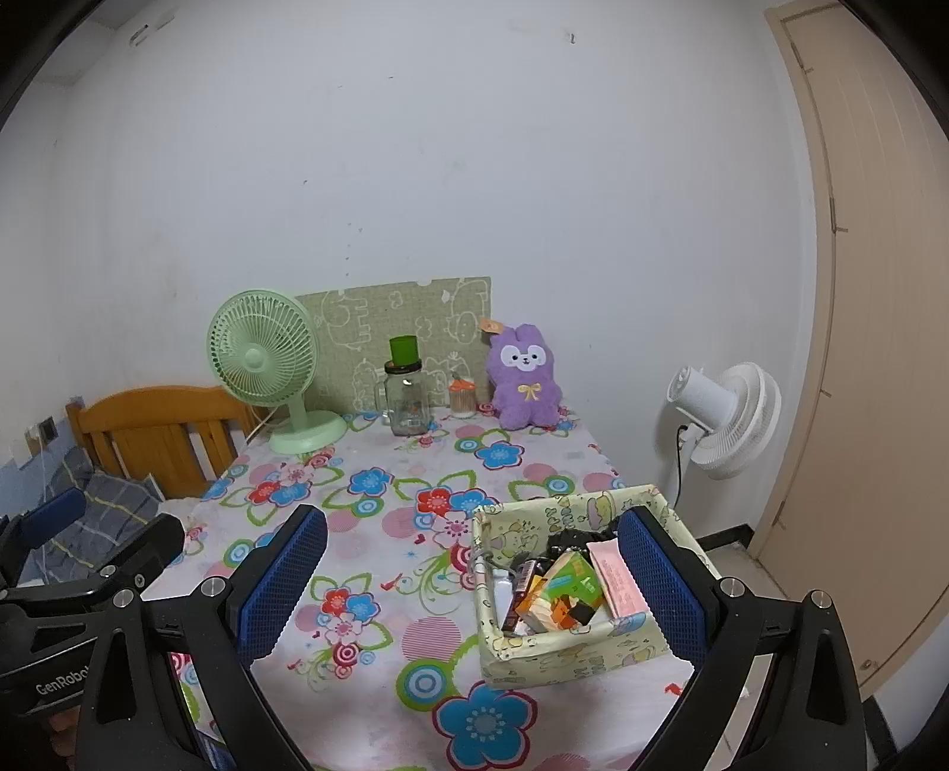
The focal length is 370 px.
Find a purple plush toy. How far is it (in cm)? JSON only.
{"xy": [519, 365], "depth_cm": 70.3}
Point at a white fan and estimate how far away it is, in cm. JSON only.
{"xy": [733, 413], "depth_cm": 65.9}
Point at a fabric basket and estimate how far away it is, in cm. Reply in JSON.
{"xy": [505, 528], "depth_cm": 34.5}
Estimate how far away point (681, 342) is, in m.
0.810
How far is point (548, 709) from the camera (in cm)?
22.2
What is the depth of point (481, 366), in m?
0.809
